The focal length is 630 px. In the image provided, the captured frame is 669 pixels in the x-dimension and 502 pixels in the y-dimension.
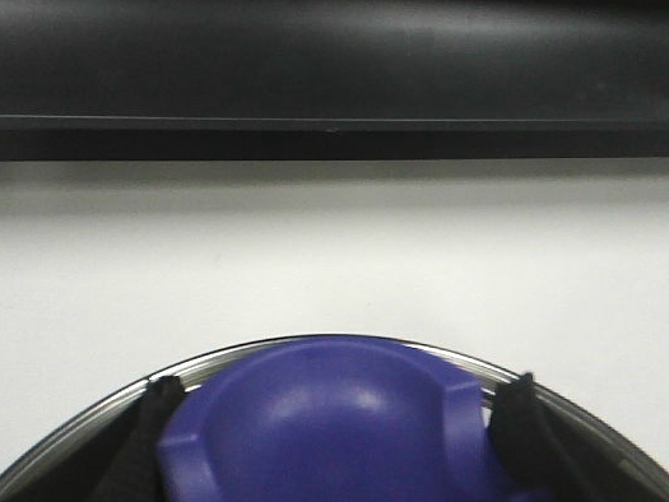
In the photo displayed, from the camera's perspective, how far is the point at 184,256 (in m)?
0.40

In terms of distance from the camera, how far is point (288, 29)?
1.126ft

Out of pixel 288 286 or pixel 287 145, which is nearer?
pixel 287 145

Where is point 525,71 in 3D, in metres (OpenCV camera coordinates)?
(0.113, -0.106, 0.372)

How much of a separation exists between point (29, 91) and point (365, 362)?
10.69 inches

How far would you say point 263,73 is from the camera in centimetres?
33.7

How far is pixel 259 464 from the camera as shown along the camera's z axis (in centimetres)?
9.9

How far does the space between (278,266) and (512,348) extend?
0.618 ft

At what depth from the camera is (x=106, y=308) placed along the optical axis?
0.40 meters

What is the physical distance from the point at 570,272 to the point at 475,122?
172 mm

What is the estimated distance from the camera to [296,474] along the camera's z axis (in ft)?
0.33

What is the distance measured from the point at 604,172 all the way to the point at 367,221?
6.87 inches

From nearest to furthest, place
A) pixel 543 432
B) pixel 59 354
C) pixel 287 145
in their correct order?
pixel 543 432
pixel 287 145
pixel 59 354

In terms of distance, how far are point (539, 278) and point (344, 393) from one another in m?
0.38

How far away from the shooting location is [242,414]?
0.331ft

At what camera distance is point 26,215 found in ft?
1.23

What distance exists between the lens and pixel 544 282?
45.8 centimetres

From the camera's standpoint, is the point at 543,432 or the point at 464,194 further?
the point at 464,194

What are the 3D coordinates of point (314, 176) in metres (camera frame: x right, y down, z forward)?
(-0.013, -0.048, 0.404)

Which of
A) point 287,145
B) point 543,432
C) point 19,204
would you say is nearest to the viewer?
point 543,432

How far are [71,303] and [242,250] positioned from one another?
0.359 ft

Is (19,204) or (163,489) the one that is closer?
(163,489)

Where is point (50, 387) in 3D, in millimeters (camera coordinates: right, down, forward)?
(-181, 87, 408)
